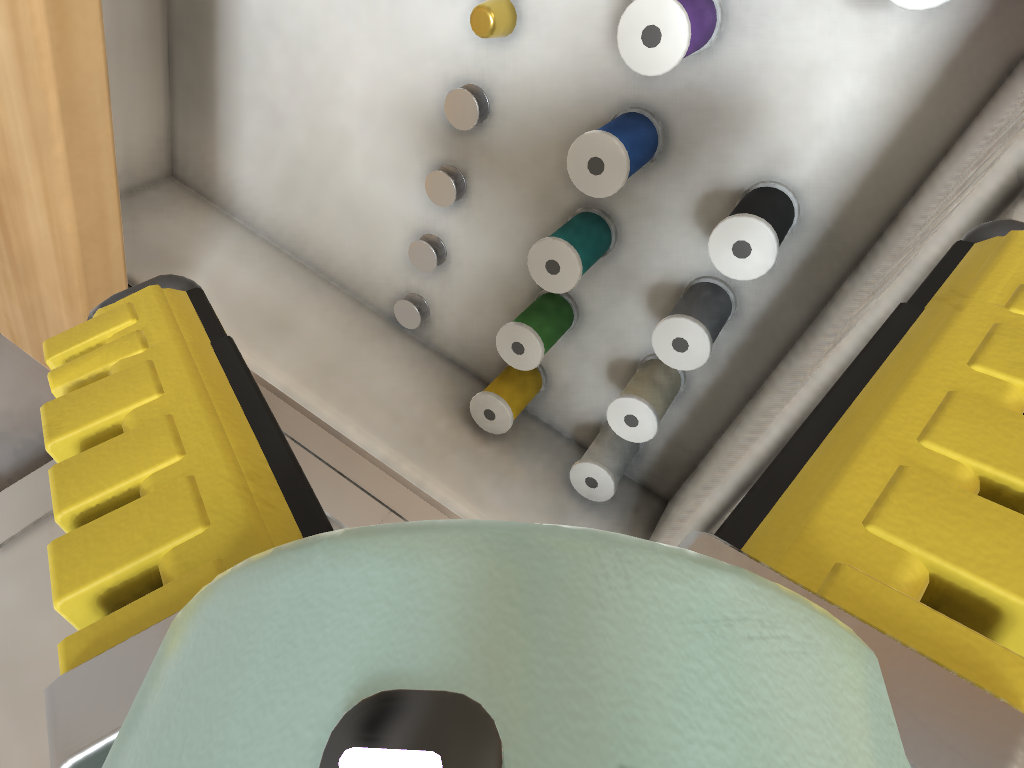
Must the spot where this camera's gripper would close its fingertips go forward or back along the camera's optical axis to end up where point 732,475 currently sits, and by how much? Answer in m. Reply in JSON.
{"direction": "forward", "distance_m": 0.174}

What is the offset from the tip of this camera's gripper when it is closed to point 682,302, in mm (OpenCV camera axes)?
(74, -29, 216)

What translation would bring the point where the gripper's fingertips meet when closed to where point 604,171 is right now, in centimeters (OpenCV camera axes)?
(3.2, -8.0, 18.0)

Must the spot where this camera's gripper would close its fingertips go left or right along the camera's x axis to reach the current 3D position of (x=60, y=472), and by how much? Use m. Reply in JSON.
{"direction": "left", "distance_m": 0.060}

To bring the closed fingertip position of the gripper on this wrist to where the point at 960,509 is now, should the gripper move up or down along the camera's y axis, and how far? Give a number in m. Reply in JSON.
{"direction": "down", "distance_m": 0.021}

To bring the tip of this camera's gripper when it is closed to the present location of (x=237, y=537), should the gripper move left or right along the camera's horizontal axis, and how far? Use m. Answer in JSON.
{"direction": "left", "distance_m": 0.035}

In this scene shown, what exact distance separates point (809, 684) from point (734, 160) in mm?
308

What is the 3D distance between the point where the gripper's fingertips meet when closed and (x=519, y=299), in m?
0.301

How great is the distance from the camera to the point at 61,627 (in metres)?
0.895

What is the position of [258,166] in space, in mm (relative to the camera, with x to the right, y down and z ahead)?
(-168, -144, 465)

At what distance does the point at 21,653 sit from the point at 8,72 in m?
0.841

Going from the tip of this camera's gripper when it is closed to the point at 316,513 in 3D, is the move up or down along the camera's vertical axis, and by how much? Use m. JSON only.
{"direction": "down", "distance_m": 0.024}

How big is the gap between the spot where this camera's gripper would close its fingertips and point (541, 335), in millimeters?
251

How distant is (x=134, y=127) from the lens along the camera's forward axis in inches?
18.22

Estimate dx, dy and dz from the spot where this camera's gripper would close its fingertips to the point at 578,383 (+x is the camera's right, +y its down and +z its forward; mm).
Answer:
(33, 9, 309)

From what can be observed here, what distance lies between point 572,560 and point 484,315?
39.5 cm

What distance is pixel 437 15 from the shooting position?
350 mm

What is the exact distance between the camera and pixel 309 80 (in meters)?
0.409

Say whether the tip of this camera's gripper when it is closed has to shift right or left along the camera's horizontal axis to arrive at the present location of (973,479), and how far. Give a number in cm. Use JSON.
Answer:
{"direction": "right", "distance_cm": 3.6}

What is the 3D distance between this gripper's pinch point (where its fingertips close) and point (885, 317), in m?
0.158
